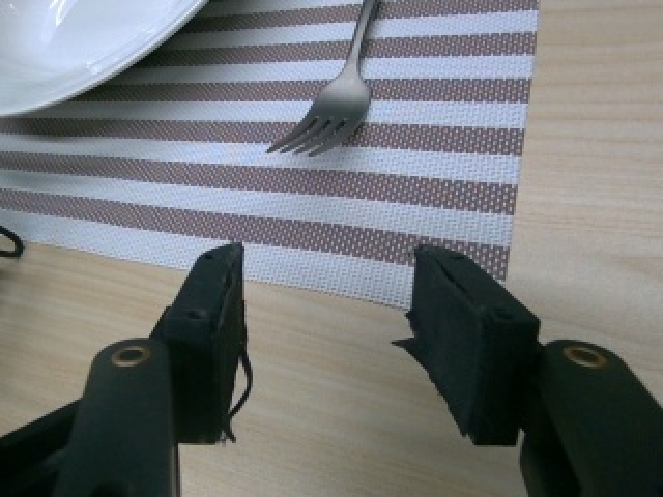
Question: Range to the table at pixel x=628, y=187?
Answer: Roughly 14.7 centimetres from the viewpoint.

Question: does the camera sit more than 5 centimetres from the spot at x=469, y=276
True or false?
Answer: True

Question: How far apart are the table at pixel x=628, y=187 and the spot at x=104, y=322 in real space, point to point?
Answer: That's roughly 18.9 centimetres.

Question: depth of the spot at x=392, y=191
Answer: Approximately 16.5 centimetres.

Question: dist the spot at x=9, y=429 to the spot at x=469, y=276?
Answer: Close to 17.9 centimetres.

Question: Distance of the spot at x=334, y=270 from the lens?
Answer: The camera is 15.8 centimetres from the spot at x=334, y=270.

Question: Please tell me the depth of the spot at x=9, y=429 as seen from the camera.
Answer: The spot at x=9, y=429 sits about 16.1 centimetres away.

Question: Is it the spot at x=104, y=322 or the spot at x=65, y=27 that's closer to the camera?
Answer: The spot at x=104, y=322, by the look of it.

